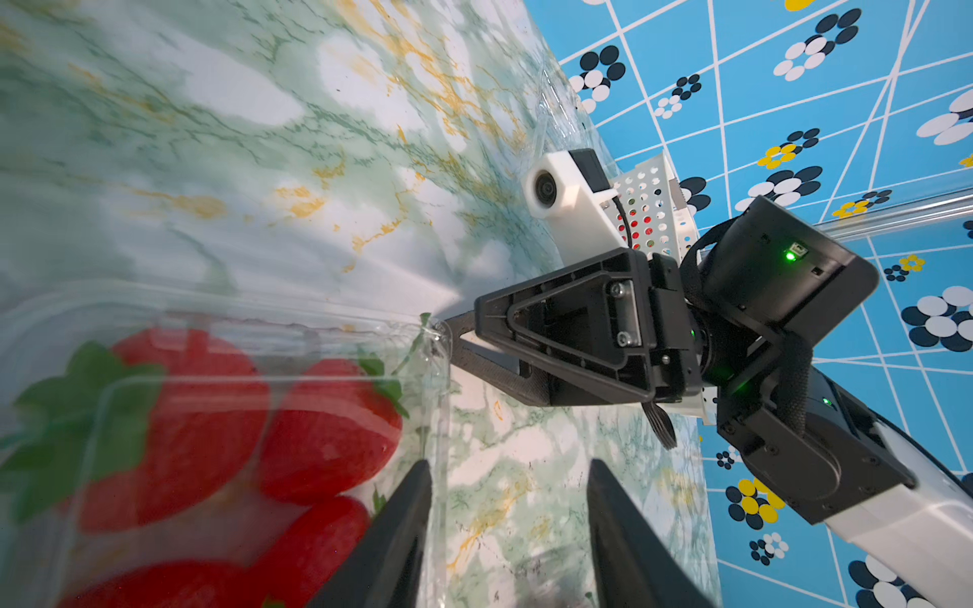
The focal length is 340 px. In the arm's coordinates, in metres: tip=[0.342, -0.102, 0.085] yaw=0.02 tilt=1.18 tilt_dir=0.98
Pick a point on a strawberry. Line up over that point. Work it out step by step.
Strawberry: at (336, 427)
Where the gripper would land: (373, 468)
Offset right in the image: about -0.017 m
Offset up in the image: about 0.013 m
Image right, in the arm's axes = (cos(yaw), sin(yaw)) = (cos(0.02), sin(0.02)) = (1.000, 0.020)
Image up, in the arm's axes = (-sin(yaw), cos(yaw)) = (-0.020, 1.000)
Move = offset right * image right + offset up * image up = -0.017 * (1.000, 0.020) + 0.013 * (-0.020, 1.000) = (-0.017, 0.013) m
Target = tip + move = (0.342, -0.102) + (-0.017, 0.013) = (0.325, -0.089) m
Length of the move = sqrt((-0.017)^2 + 0.013^2) = 0.021 m
Lined up to begin with (within 0.02 m)? 0.021 >= 0.02, so no
